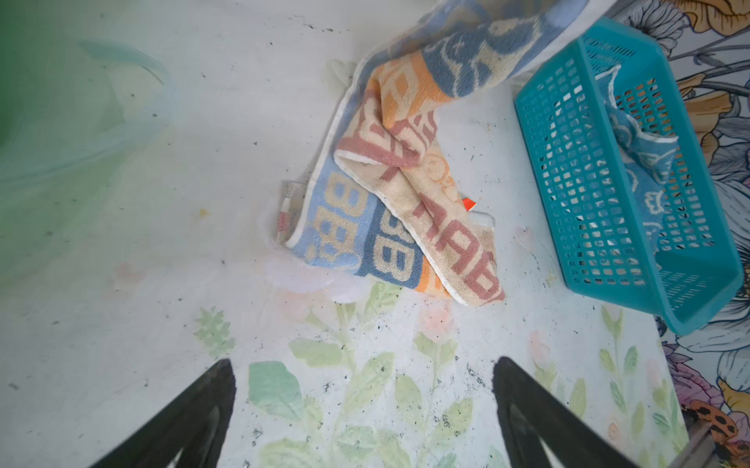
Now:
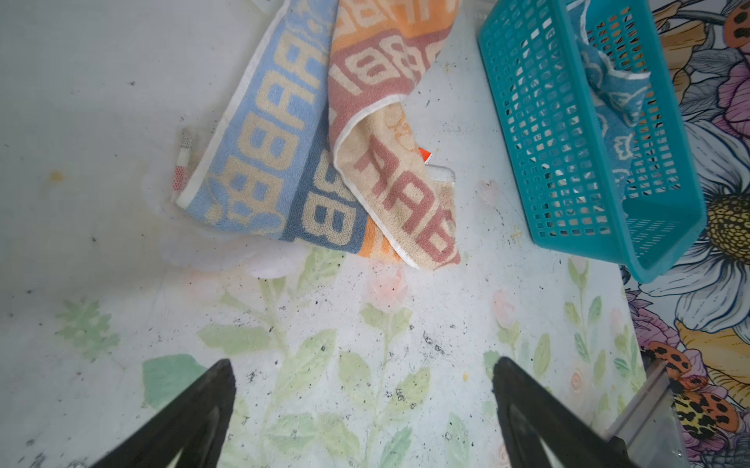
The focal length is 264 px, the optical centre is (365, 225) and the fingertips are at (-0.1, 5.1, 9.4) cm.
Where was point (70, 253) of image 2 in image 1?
[207, 272]
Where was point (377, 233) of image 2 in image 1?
[431, 272]
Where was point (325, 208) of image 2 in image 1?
[390, 249]
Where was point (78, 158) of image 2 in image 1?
[217, 200]
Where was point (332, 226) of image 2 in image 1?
[396, 265]
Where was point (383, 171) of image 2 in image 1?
[434, 219]
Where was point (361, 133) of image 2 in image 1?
[414, 187]
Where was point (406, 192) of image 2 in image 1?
[454, 239]
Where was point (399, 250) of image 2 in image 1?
[448, 288]
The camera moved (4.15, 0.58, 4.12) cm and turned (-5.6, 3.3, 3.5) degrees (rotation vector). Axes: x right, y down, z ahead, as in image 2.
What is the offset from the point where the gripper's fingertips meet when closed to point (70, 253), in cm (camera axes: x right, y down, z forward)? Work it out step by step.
In image 1: (207, 272)
Lens distortion: small
With the camera's turn undone = (207, 272) rotated by (5.6, -3.3, -3.5) degrees = (191, 257)
Disparity in x = 191 − 70 = 121 px
Pixels from centre = 191 − 365 = -174 px
Depth = (focal length × move right − pixels from centre × move ahead) / disparity = (264 × 4.15 − (-174) × 4.12) / 121 = (1095.6 − (-716.88)) / 121 = 1812.48 / 121 = 15.0 cm
Right of the camera ≈ -16.9 cm
Down from the camera ≈ 1.5 cm
Offset = (right, down, depth) − fingertips = (-16.9, 1.5, 15.0) − (-0.1, 5.1, 9.4) = (-16.8, -3.6, 5.6) cm
Is that point where the fingertips would close? no
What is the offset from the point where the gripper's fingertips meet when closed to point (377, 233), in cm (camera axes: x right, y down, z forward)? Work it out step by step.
In image 1: (431, 272)
Lens distortion: small
With the camera's turn undone = (431, 272) rotated by (5.6, -3.3, -3.5) degrees = (416, 242)
Disparity in x = 416 − 377 = 39 px
Pixels from centre = 416 − 365 = 51 px
Depth = (focal length × move right − pixels from centre × move ahead) / disparity = (264 × 4.15 − 51 × 4.12) / 39 = (1095.6 − 210.12) / 39 = 885.48 / 39 = 22.7 cm
Right of the camera = (x − centre x) × depth / focal length = (377 − 365) × 22.7 / 264 = 1.0 cm
Down from the camera = (y − centre y) × depth / focal length = (233 − 225) × 22.7 / 264 = 0.7 cm
Offset = (right, down, depth) − fingertips = (1.0, 0.7, 22.7) − (-0.1, 5.1, 9.4) = (1.1, -4.4, 13.3) cm
Is that point where the fingertips would close? no
